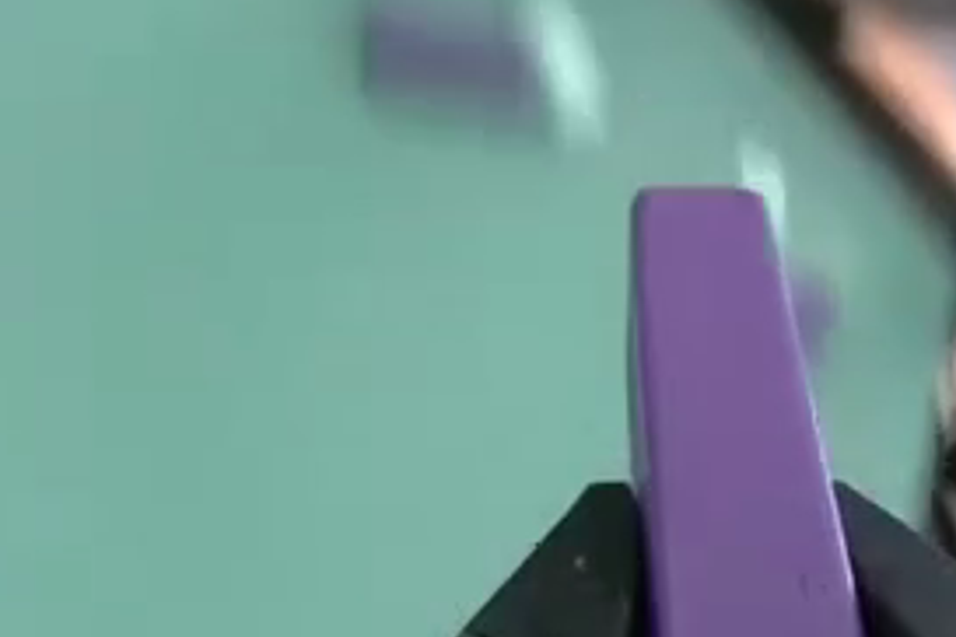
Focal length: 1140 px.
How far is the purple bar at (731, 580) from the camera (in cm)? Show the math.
Real size: about 1.5 cm
Endpoints: (648, 587), (851, 571)
Size in the image = sqrt((851 - 648)^2 + (587 - 571)^2) = 204 px
Depth = focal length * real size / size in the image = 1140 * 1.5 / 204 = 8.4 cm
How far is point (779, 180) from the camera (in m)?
0.624
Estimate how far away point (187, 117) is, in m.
0.391
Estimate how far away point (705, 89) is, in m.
0.610
